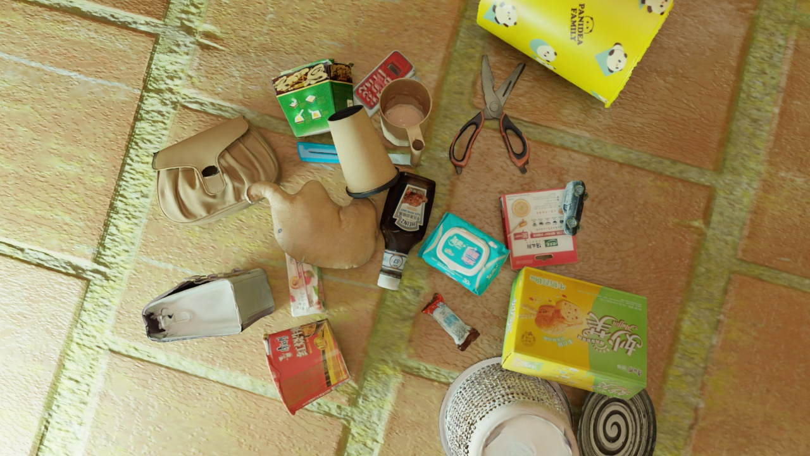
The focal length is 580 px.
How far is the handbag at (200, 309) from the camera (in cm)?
90.8
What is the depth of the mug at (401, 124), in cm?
95.5
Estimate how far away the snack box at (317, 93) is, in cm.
96.2
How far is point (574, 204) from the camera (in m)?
0.919
